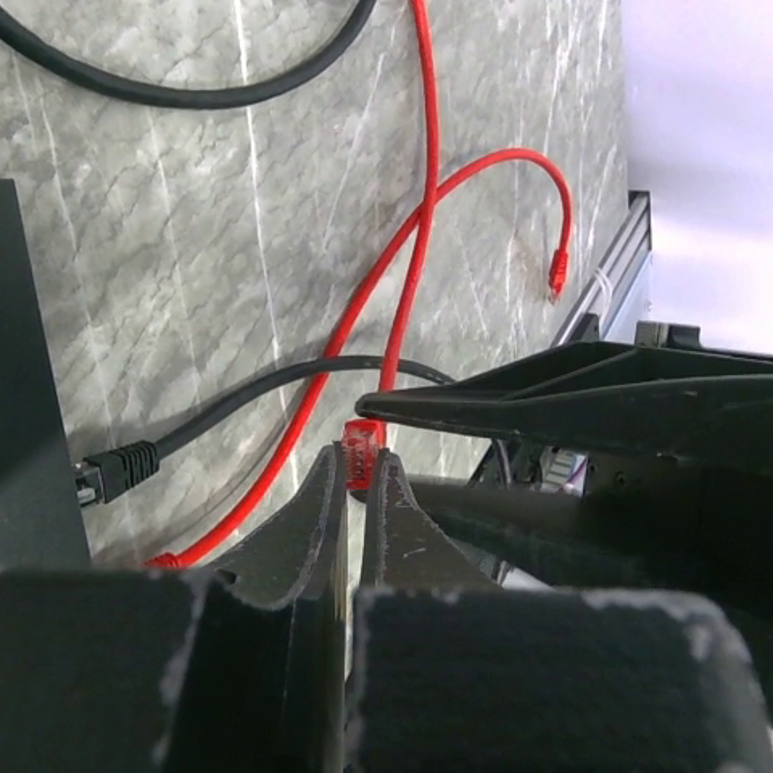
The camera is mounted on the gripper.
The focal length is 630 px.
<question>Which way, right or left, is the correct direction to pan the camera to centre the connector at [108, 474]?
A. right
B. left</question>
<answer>B</answer>
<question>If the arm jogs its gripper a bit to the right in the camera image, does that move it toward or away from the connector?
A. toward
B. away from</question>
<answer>B</answer>
